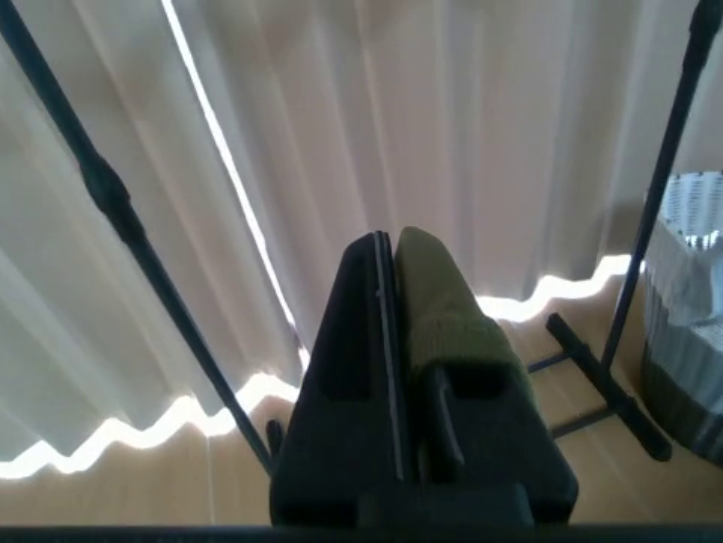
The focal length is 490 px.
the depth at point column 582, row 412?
About 41.0 in.

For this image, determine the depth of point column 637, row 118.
The camera is 39.2 in from point column 637, row 118.

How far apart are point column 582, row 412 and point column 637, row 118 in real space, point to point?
Around 24.4 in.

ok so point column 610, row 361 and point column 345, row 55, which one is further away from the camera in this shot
I think point column 610, row 361.

